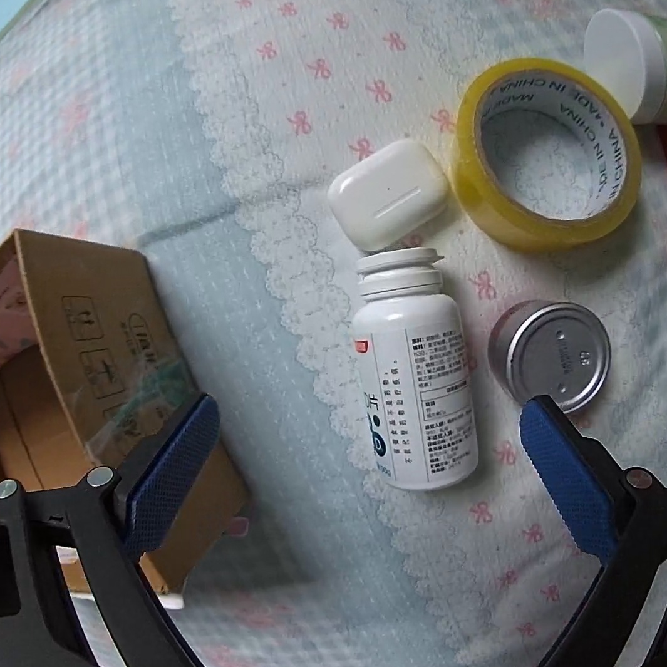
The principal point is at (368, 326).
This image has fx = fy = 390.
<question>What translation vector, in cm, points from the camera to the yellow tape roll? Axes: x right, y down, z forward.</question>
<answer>9.4, -10.4, 16.5</answer>
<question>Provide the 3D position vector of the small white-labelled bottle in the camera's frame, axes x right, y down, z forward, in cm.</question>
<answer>1.4, 1.5, 15.5</answer>
